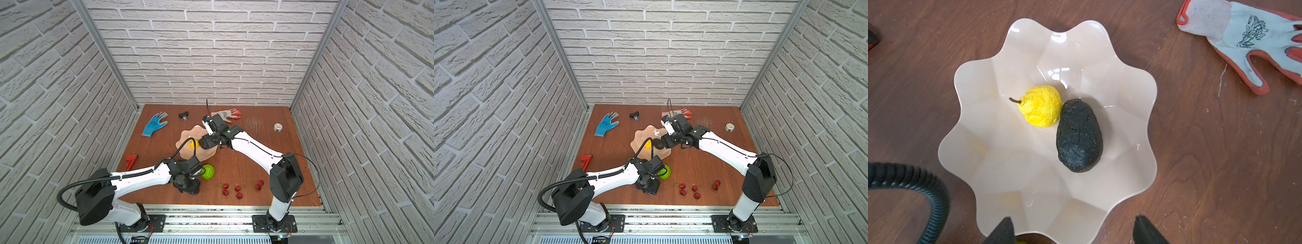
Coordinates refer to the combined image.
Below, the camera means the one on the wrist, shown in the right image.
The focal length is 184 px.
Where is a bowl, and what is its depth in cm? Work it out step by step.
Position in the image: (1143, 98)
Edges: (1034, 233), (1070, 29)
Size in pixels = √((1070 − 1034)² + (233 − 29)²) = 207 px
Real size ≈ 23.6 cm
Distance = focal length × real size / size in pixels = 184 × 23.6 / 207 = 21.0 cm
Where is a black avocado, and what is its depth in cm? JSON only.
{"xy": [1079, 135], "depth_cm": 20.8}
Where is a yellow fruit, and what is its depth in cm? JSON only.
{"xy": [1041, 106], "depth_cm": 22.9}
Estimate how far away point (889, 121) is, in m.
0.303
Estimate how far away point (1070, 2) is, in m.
0.319
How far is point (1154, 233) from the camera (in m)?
0.078
